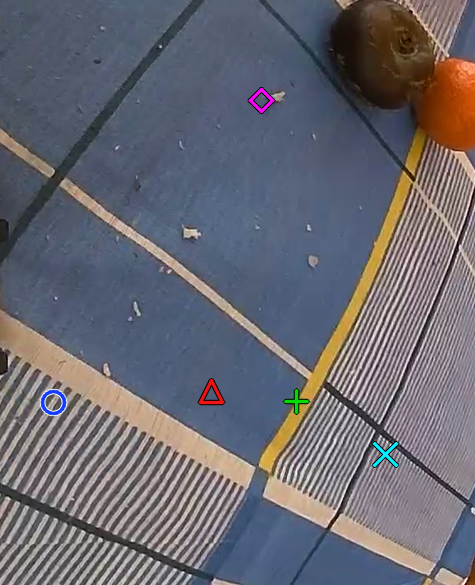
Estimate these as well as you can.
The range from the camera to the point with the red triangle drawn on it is 6.1 in.
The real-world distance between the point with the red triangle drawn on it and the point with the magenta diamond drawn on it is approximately 3.7 in.
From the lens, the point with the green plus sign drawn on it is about 6.9 in away.
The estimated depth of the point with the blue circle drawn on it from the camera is 5.0 in.
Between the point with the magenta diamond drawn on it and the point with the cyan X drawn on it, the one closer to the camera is the point with the magenta diamond drawn on it.
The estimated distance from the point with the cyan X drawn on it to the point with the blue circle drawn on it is 5.7 in.
